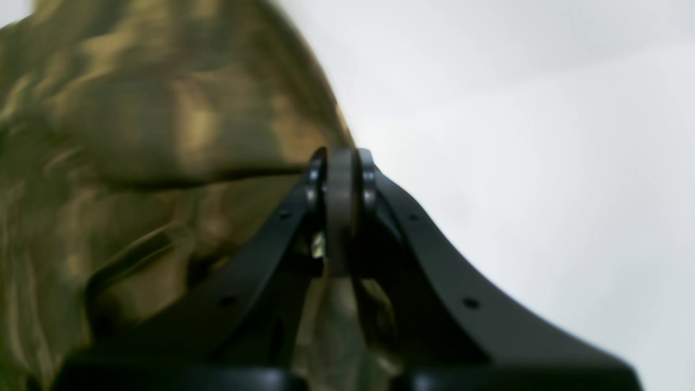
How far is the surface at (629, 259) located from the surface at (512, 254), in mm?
61 mm
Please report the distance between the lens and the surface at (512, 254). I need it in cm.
16.6 cm
